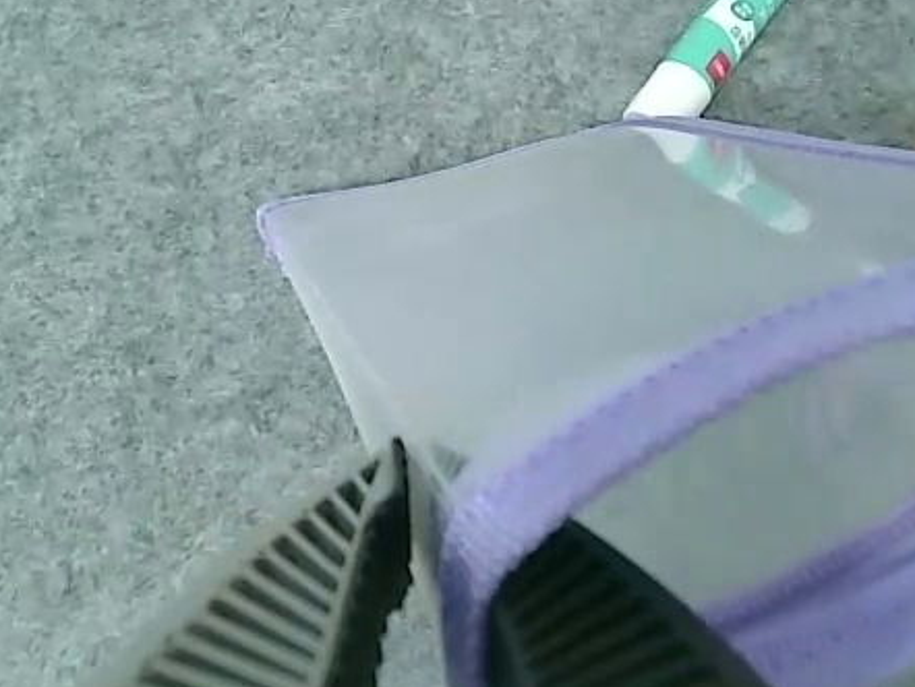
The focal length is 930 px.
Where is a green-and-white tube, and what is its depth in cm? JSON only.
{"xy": [723, 23], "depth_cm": 29.5}
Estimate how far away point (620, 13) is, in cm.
31.6
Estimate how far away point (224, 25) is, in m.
0.320
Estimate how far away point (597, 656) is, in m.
0.092
